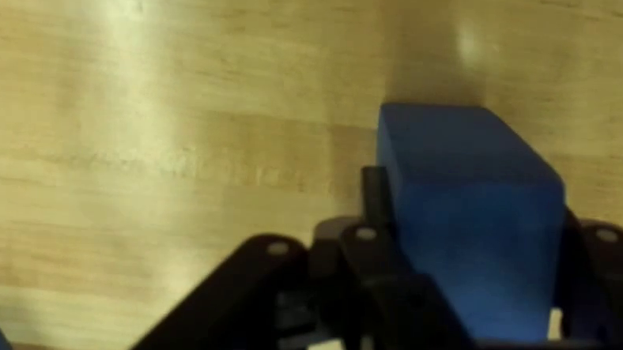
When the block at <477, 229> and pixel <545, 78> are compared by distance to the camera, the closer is the block at <477, 229>.
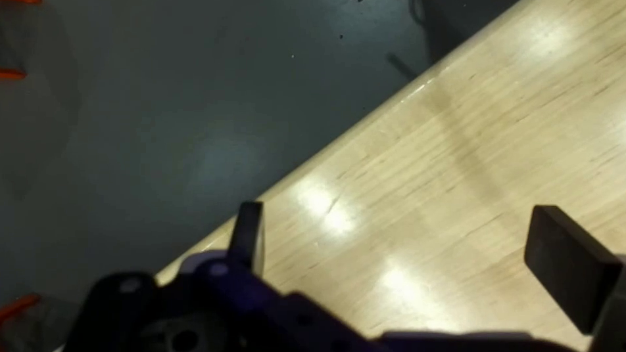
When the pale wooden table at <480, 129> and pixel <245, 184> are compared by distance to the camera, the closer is the pale wooden table at <480, 129>.
